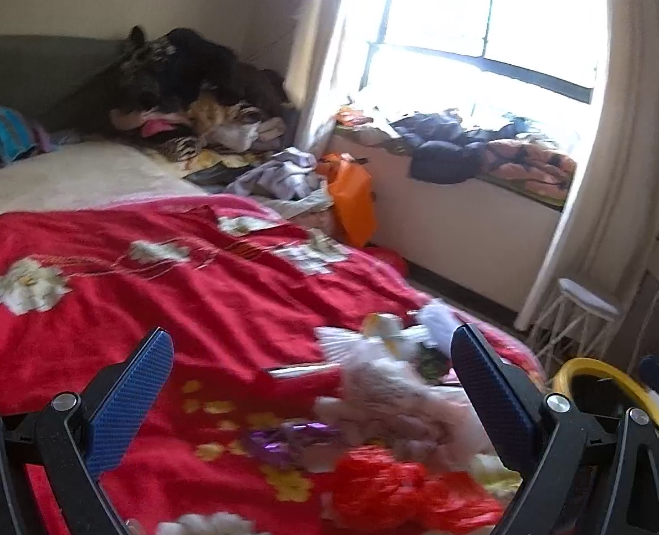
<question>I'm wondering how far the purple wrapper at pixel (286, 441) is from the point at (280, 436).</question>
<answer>0.6 centimeters</answer>
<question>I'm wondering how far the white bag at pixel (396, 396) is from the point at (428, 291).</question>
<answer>163.9 centimeters</answer>
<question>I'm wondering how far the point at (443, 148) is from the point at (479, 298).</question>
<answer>79.3 centimeters</answer>
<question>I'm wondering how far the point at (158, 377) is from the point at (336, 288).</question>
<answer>43.1 centimeters</answer>
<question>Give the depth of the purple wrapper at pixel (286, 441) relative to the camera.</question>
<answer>25.1 centimeters</answer>
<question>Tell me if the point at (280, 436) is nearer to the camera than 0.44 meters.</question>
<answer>Yep</answer>
